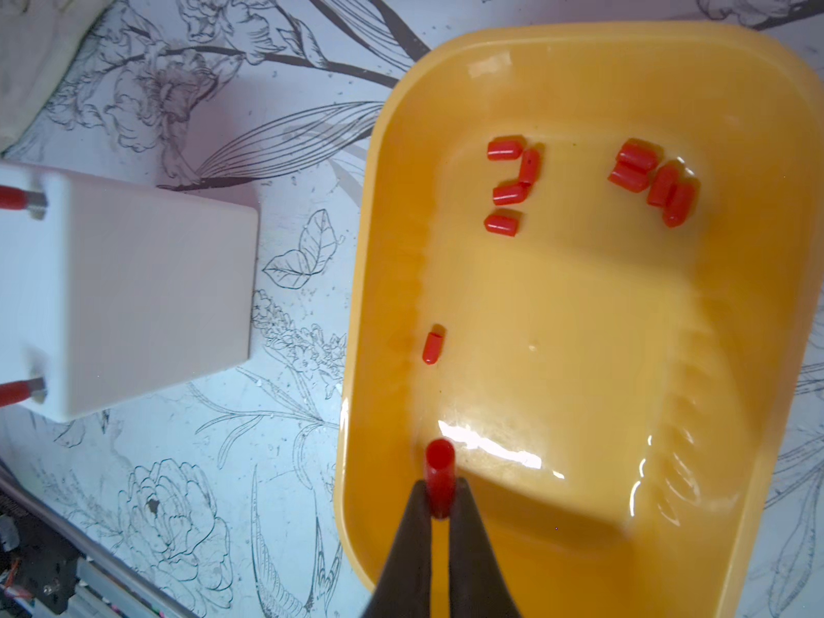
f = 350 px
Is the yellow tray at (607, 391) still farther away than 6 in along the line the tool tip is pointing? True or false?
false
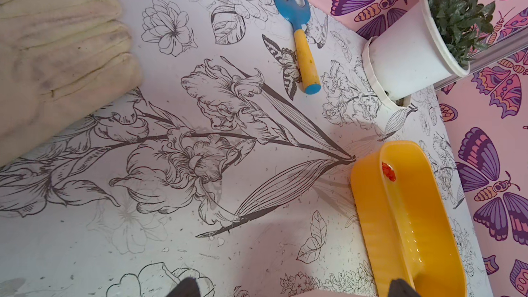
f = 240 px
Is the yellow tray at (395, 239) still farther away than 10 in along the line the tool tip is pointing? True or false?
false
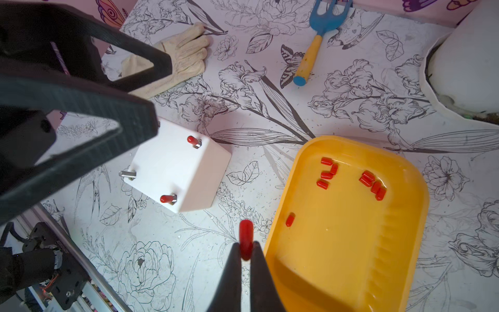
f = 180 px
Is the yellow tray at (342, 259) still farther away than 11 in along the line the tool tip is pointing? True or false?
false
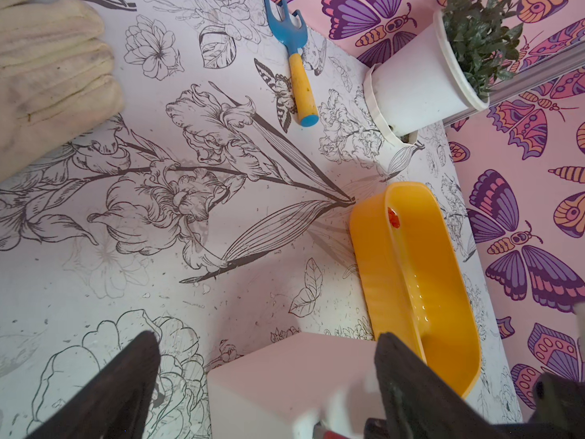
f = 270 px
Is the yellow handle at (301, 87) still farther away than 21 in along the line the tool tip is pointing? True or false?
false
